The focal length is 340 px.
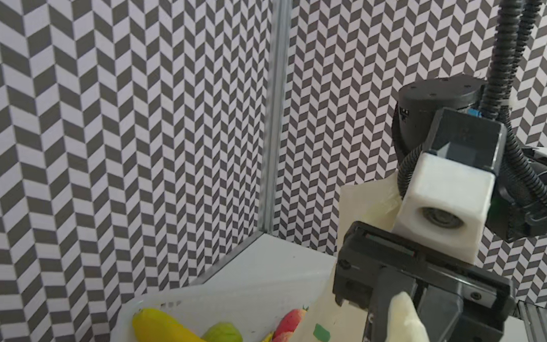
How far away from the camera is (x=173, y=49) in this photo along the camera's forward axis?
61.7 centimetres

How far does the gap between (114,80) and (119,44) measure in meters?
0.05

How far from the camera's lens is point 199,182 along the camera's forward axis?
74.8 cm

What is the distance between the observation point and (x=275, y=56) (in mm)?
856

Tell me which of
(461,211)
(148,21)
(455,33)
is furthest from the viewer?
(455,33)

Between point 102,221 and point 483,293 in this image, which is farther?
point 102,221

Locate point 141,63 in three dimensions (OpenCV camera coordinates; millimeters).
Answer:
(-178, -143, 573)

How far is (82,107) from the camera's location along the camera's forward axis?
51.9 centimetres

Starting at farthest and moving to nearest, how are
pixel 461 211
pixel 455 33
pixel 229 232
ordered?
1. pixel 229 232
2. pixel 455 33
3. pixel 461 211

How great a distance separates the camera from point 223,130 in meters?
0.77

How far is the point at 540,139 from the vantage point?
0.63 meters

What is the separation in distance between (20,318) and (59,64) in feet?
0.97

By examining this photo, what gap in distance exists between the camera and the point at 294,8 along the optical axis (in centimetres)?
82.5

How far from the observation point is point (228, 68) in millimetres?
741

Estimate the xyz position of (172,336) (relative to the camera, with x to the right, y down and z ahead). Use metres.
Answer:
(-0.127, 0.210, 0.498)

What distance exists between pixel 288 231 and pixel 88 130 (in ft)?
1.91

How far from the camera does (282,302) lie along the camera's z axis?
638 mm

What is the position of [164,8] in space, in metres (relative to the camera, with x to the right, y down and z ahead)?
(-0.149, -0.224, 0.585)

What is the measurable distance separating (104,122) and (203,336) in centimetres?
32.5

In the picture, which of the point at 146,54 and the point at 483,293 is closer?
the point at 483,293

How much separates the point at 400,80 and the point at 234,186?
454mm

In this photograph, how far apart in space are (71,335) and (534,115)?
2.962 feet

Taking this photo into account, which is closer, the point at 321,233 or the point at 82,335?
the point at 82,335
